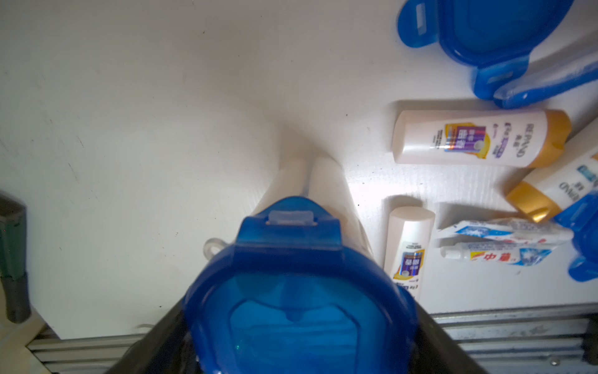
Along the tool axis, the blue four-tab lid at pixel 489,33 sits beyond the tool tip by 0.110 m.
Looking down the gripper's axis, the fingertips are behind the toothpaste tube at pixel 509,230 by 0.090 m.
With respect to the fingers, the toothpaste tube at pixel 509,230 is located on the right.
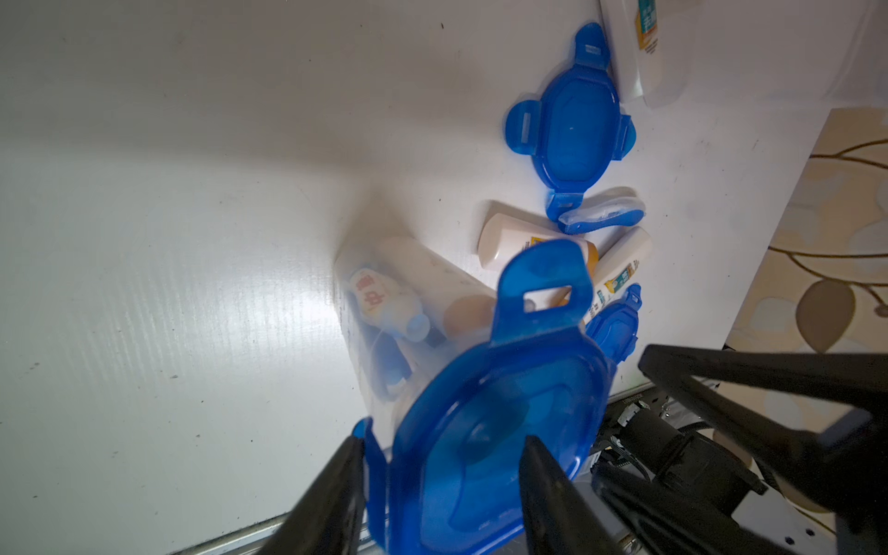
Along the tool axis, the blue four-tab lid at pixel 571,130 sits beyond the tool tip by 0.190 m.
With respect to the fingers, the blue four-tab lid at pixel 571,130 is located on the right.
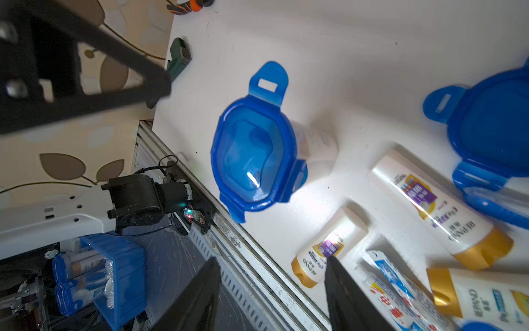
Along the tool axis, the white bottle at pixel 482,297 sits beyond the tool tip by 0.033 m.
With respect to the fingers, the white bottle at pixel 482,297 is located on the right.
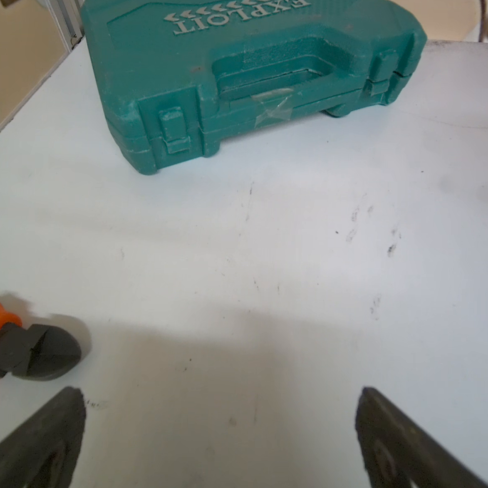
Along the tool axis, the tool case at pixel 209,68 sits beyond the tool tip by 0.150 m.
